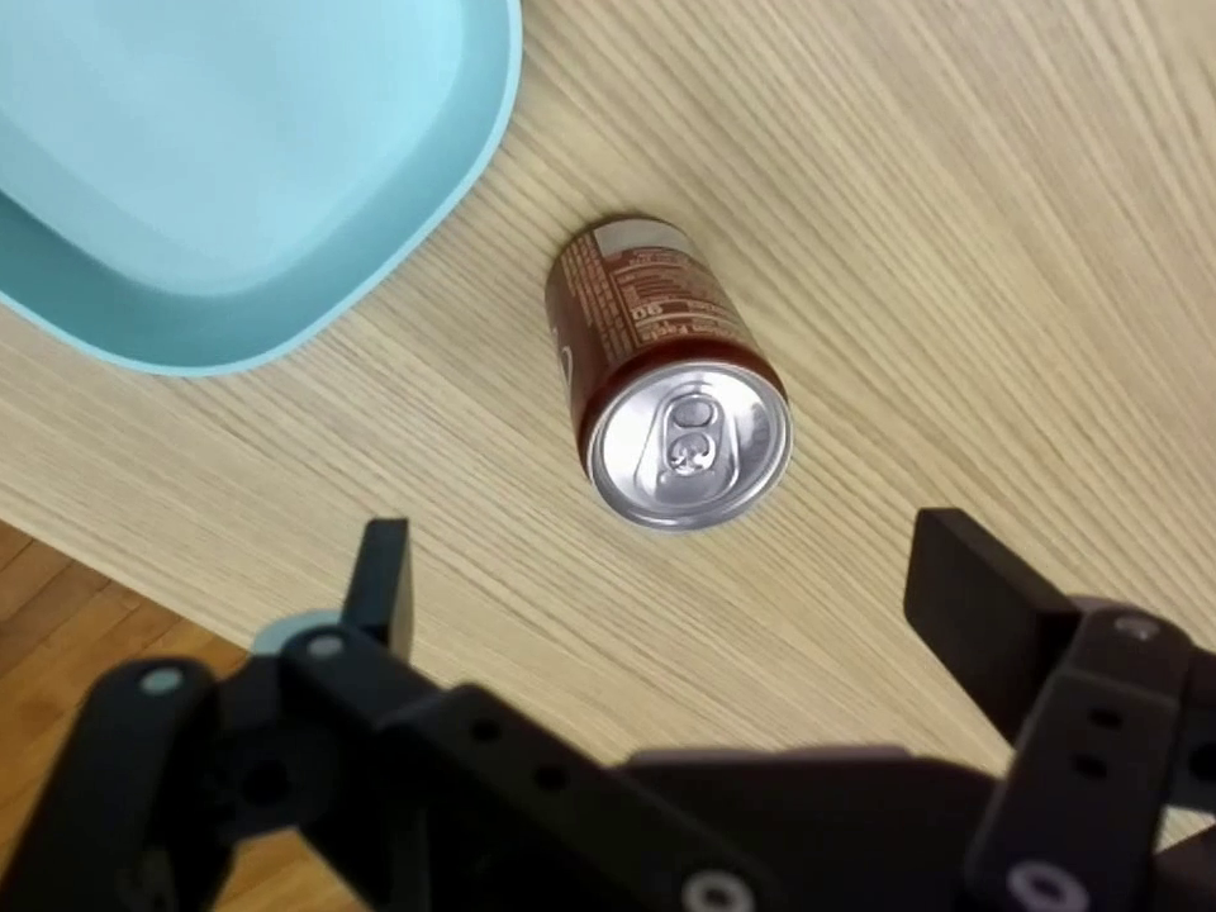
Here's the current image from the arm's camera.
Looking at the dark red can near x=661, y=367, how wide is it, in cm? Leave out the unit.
5.3
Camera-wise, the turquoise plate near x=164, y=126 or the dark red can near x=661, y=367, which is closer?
dark red can
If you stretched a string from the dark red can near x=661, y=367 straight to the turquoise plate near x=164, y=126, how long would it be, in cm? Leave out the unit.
17.2
